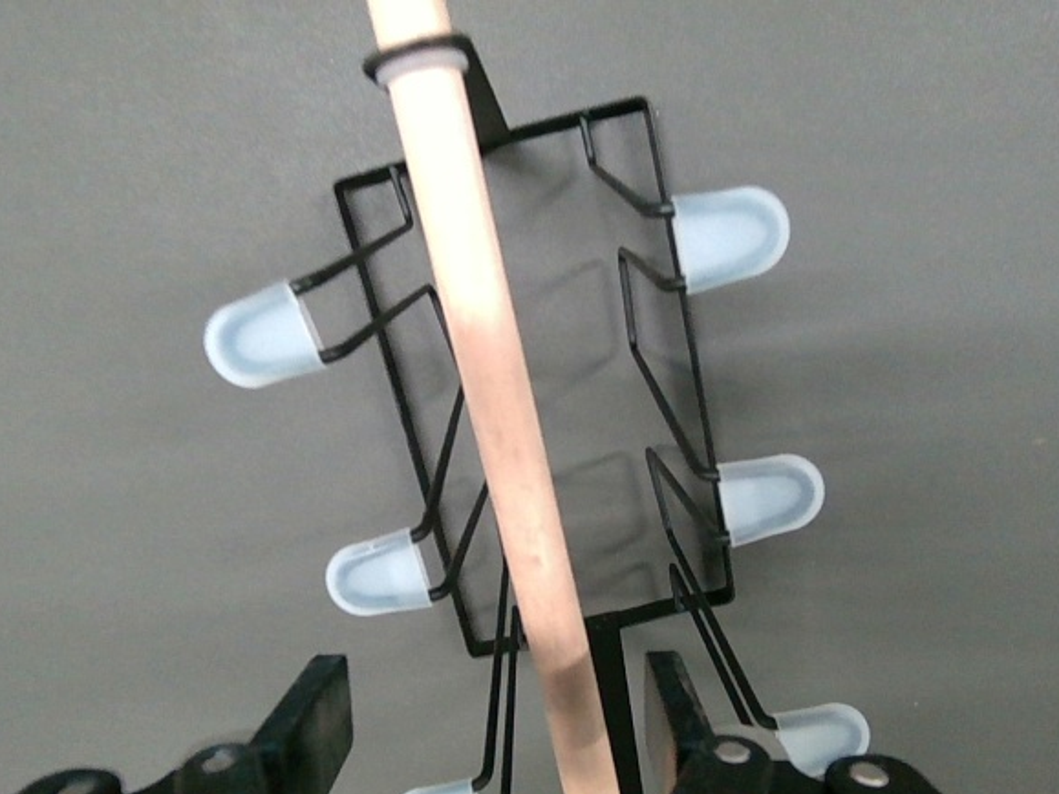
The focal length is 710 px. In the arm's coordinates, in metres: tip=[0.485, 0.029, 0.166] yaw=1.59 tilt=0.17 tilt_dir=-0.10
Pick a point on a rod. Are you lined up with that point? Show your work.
Rod: at (500, 441)
Going straight down, the gripper lands at: (528, 484)
Gap right in the image: about 0.003 m
Gap up in the image: about 0.066 m
Image right, in the arm's axes = (cos(yaw), sin(yaw)) = (cos(1.59), sin(1.59)) = (-0.019, 1.000)
Image up, in the arm's axes = (-sin(yaw), cos(yaw)) = (-1.000, -0.019)
Move = gap right * image right + gap up * image up = 0.003 * (-0.019, 1.000) + 0.066 * (-1.000, -0.019) = (-0.066, 0.002) m
New position = tip + move = (0.485, 0.029) + (-0.066, 0.002) = (0.419, 0.031) m
Length of the move = sqrt((-0.066)^2 + 0.002^2) = 0.066 m
Lined up (within 0.02 m)? 0.066 >= 0.02, so no
